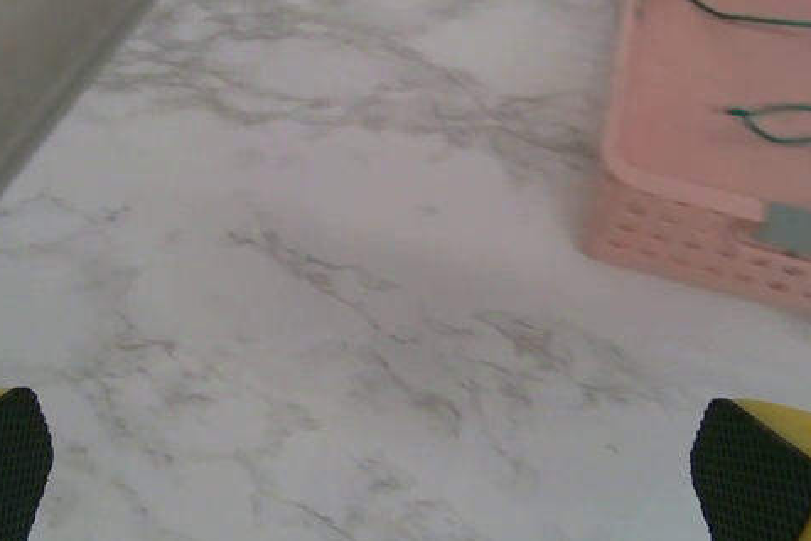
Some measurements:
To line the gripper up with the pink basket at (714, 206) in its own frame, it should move 5.3 in right and 1.8 in down.
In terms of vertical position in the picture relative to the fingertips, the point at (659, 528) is further down.
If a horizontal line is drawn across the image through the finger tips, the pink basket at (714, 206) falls above it.
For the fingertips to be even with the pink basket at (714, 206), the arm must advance 6.4 in.
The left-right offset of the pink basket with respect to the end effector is 5.3 in right.
